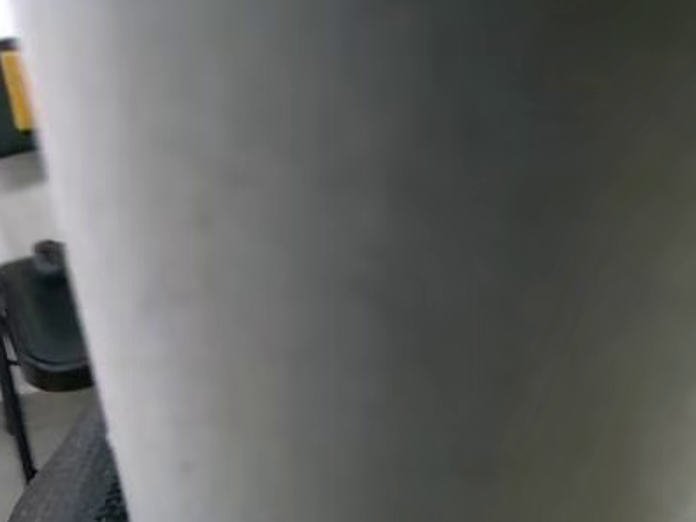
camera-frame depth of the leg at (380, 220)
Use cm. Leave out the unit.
5

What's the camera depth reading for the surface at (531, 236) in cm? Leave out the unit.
5

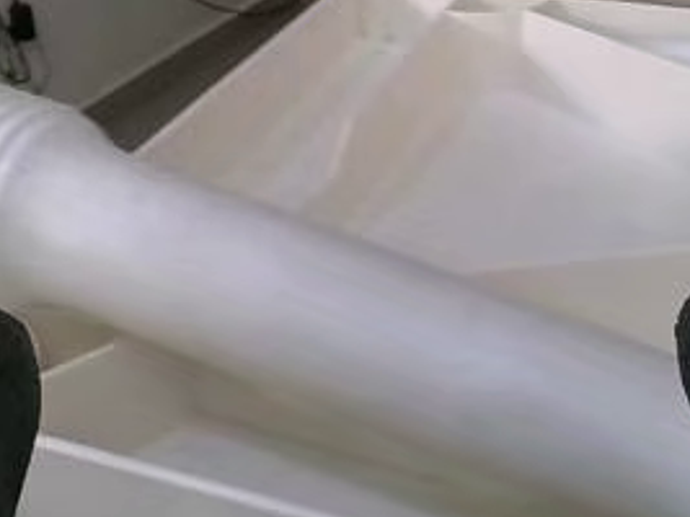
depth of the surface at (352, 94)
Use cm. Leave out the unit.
34

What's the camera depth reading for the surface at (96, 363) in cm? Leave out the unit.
21

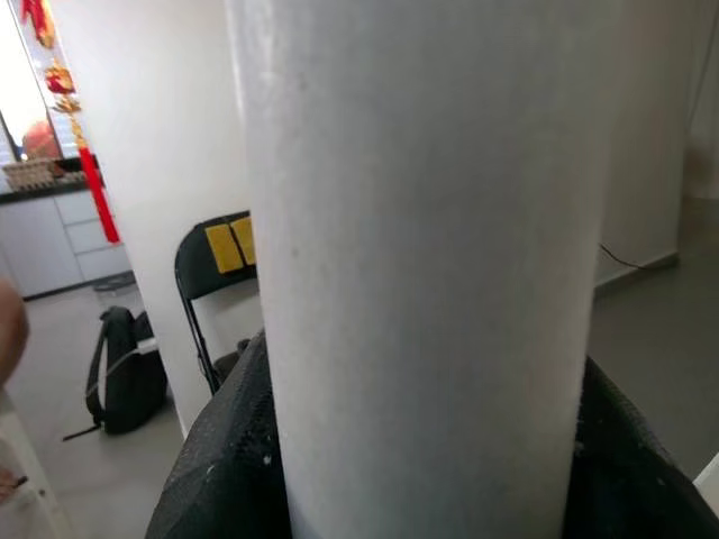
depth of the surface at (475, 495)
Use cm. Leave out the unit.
6

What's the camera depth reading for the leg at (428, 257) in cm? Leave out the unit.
5

